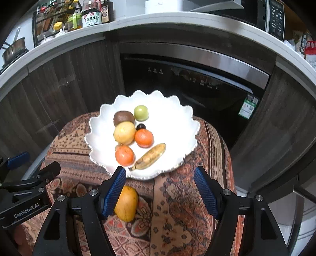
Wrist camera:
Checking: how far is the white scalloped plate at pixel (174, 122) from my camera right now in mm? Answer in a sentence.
The camera is 351 millimeters from the white scalloped plate at pixel (174, 122).
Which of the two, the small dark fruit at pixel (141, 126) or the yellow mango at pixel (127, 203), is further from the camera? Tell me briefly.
the small dark fruit
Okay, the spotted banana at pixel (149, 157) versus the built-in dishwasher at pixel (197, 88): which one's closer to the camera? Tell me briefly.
The spotted banana, it seems.
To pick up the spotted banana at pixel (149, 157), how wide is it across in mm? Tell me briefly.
Around 29 millimeters, I'd say.
